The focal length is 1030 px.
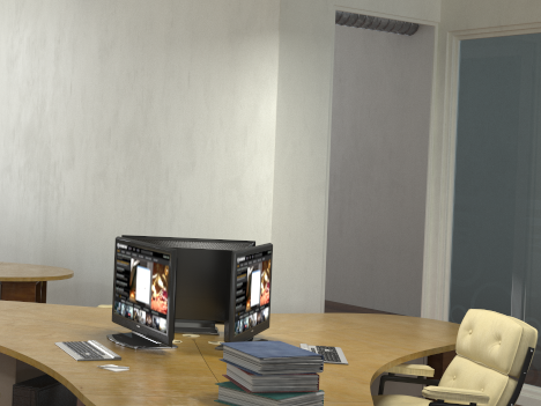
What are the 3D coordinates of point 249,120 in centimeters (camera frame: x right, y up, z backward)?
(-17, 64, -796)

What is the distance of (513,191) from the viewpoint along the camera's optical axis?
27.6 ft

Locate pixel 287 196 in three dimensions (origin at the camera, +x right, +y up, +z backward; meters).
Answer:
(0.12, 0.05, -7.85)

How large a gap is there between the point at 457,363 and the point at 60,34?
19.8 ft

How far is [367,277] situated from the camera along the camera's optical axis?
44.2ft

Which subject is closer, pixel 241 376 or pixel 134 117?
pixel 241 376

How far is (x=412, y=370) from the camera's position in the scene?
585cm

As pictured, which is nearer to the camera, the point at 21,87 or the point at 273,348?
the point at 273,348

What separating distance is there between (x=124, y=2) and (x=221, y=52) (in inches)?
62.9

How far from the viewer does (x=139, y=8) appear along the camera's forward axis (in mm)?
9155

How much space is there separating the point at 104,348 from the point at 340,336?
1638 millimetres

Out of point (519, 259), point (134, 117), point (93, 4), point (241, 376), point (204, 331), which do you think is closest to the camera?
point (241, 376)

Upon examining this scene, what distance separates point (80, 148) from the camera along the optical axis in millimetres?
9914

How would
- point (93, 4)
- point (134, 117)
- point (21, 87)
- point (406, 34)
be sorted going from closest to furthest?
point (134, 117)
point (93, 4)
point (21, 87)
point (406, 34)

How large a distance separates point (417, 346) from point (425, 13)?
3584 millimetres

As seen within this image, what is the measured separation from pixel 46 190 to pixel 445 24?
170 inches

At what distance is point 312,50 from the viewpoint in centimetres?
794

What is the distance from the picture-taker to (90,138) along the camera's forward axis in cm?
976

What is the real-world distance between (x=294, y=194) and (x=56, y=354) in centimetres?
313

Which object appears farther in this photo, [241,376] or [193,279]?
[193,279]

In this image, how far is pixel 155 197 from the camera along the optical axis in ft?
29.2

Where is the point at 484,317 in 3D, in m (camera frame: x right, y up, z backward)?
(1.13, -0.61, -5.71)

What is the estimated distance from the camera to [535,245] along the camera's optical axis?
826cm
